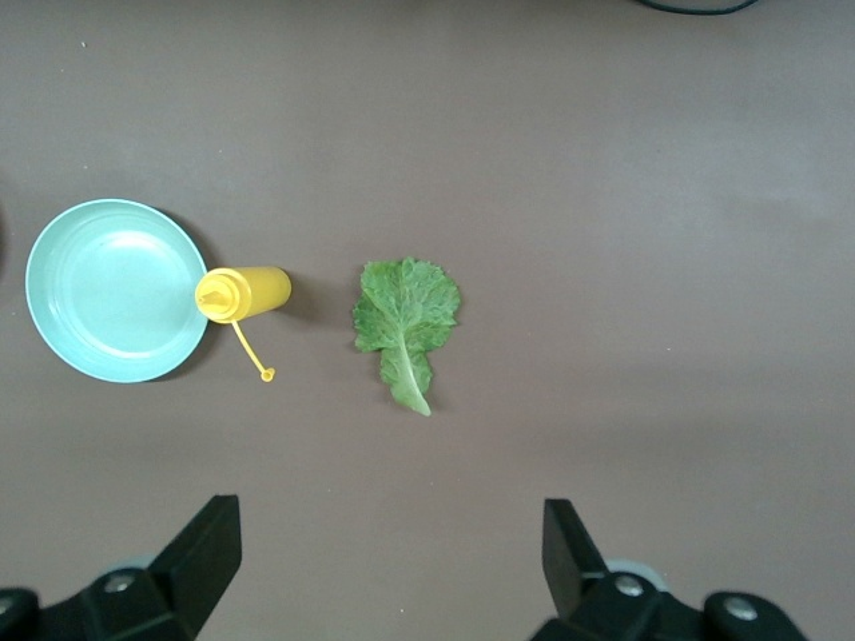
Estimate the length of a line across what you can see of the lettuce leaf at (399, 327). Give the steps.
Physical size ~ 13.9 cm
Opposite edges: (384, 381), (420, 260)
Apparent size = sqrt((420 - 384)**2 + (381 - 260)**2) = 126 px
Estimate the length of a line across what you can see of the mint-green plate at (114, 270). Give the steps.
Physical size ~ 19.8 cm
Opposite edges: (113, 199), (118, 380)
Apparent size = sqrt((118 - 113)**2 + (380 - 199)**2) = 181 px
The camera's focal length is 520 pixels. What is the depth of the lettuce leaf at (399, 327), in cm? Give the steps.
Depth = focal length * physical size / apparent size = 520 * 13.9 / 126 = 57.4 cm
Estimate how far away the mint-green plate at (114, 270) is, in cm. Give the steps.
Depth = focal length * physical size / apparent size = 520 * 19.8 / 181 = 56.9 cm
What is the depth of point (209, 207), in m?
0.56
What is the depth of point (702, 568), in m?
0.62
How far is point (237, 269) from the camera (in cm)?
45.0
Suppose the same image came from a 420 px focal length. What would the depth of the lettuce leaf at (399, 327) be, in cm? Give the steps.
Depth = focal length * physical size / apparent size = 420 * 13.9 / 126 = 46.3 cm
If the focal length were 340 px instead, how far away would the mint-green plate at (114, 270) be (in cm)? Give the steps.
Depth = focal length * physical size / apparent size = 340 * 19.8 / 181 = 37.2 cm
